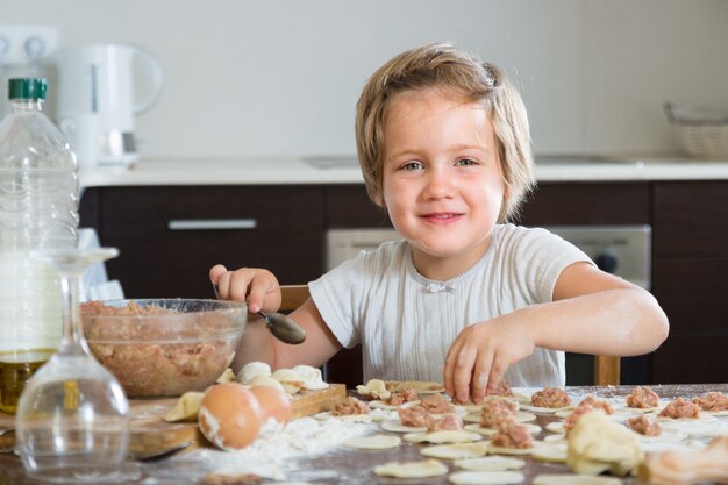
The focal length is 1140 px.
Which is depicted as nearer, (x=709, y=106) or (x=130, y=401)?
(x=130, y=401)

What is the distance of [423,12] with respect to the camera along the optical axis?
3.38 meters

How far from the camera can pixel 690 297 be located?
2910mm

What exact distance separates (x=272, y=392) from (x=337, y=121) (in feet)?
7.92

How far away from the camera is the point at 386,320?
64.5 inches

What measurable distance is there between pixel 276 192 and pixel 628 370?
100 cm

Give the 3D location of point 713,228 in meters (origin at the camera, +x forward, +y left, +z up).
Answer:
(2.90, -0.89, 0.04)

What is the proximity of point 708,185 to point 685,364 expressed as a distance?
0.46 m

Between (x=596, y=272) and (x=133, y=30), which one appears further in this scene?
(x=133, y=30)

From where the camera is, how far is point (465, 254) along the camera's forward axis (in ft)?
5.29

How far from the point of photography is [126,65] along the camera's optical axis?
10.2ft

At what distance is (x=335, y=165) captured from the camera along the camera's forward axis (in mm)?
3006

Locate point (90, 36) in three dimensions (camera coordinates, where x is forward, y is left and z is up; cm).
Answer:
(331, 80, 60)

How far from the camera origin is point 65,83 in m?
3.08

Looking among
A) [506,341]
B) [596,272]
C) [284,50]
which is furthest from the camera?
[284,50]

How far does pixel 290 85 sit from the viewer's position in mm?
3354

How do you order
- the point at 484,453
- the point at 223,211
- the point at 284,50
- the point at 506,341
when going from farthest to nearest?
the point at 284,50, the point at 223,211, the point at 506,341, the point at 484,453

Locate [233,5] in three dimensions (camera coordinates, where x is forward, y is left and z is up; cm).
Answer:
(332, 38, 69)

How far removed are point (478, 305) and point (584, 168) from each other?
134 centimetres

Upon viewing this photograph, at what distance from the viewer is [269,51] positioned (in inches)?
132

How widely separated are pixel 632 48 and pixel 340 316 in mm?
2087

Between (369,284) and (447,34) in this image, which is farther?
(447,34)

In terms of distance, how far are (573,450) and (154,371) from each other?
419mm
